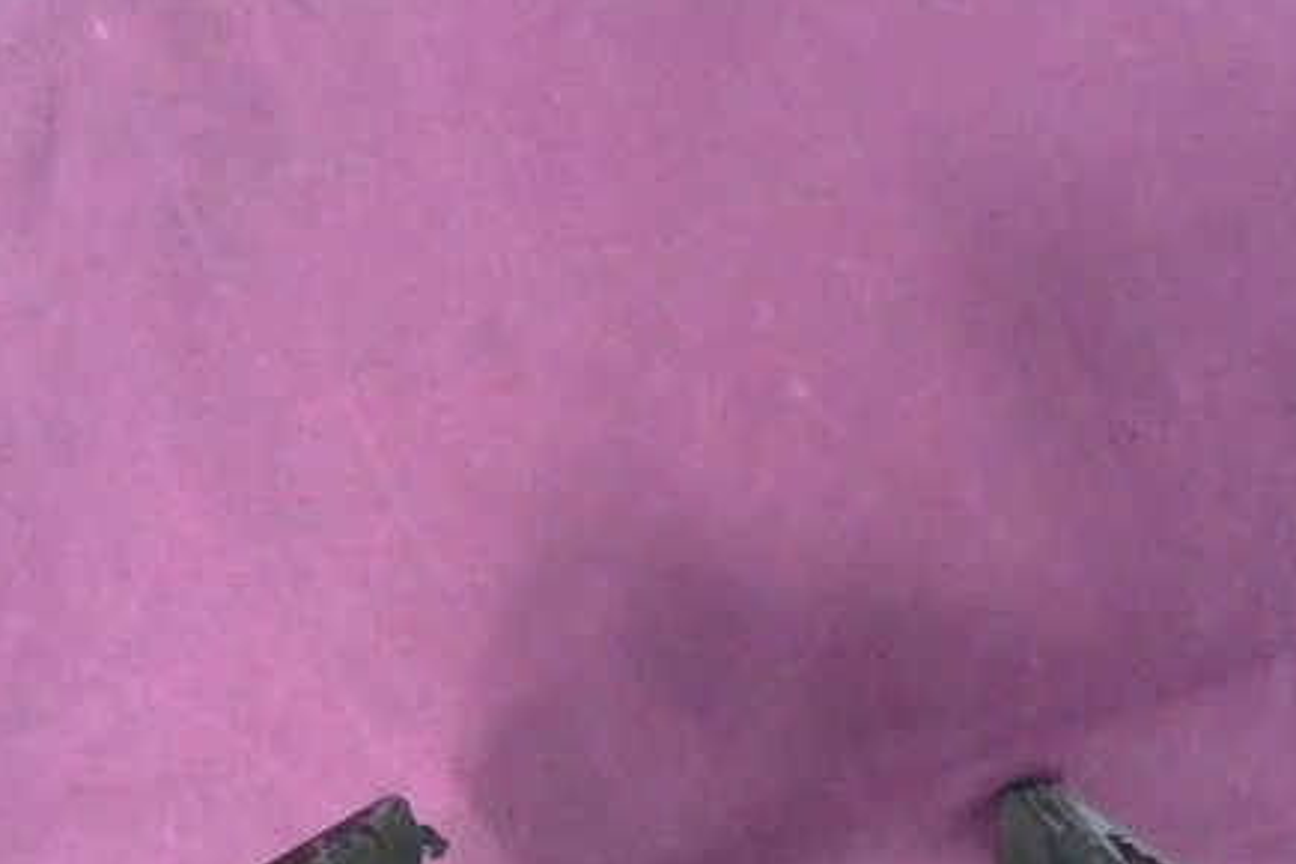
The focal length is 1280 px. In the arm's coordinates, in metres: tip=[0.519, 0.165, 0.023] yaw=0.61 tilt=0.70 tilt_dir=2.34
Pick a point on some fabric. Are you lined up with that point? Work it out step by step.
Fabric: pixel (656, 364)
Where the gripper would land if it went straight down: (738, 786)
Gap right in the picture ≈ -0.010 m
Gap up in the picture ≈ 0.051 m
Picture right, in the arm's axes = (cos(yaw), sin(yaw)) = (cos(0.61), sin(0.61)) = (0.820, 0.573)
Picture up, in the arm's axes = (-sin(yaw), cos(yaw)) = (-0.573, 0.820)
Move = gap right × picture right + gap up × picture up = -0.010 × (0.820, 0.573) + 0.051 × (-0.573, 0.820) = (-0.037, 0.036) m
Target = tip + move = (0.519, 0.165) + (-0.037, 0.036) = (0.482, 0.201) m
Distance to move = √((-0.037)² + 0.036²) = 0.052 m
Lined up (within 0.02 m)? 0.052 ≥ 0.02, so no
